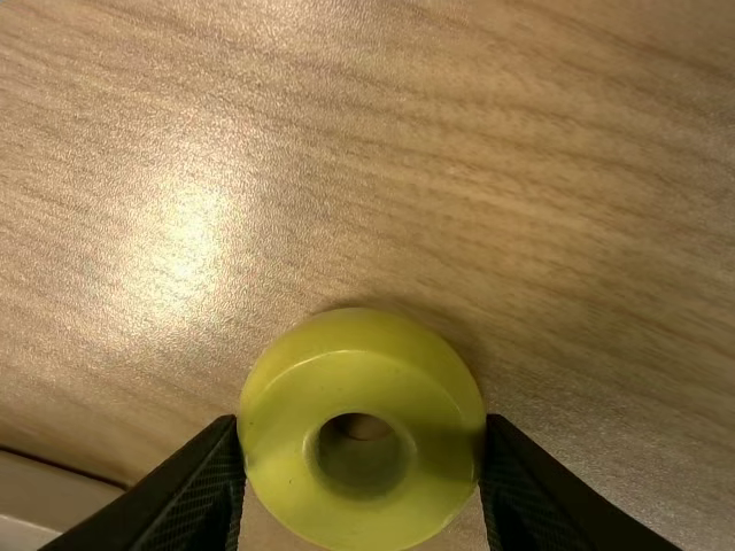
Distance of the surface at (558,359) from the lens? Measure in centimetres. Approx. 9.4 centimetres
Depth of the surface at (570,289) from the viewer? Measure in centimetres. Approx. 9.0 centimetres
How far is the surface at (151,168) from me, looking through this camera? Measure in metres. Approx. 0.093 metres
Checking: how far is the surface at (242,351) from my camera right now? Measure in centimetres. Approx. 10.1 centimetres
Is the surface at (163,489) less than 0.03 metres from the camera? No
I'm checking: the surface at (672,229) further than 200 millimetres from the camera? No
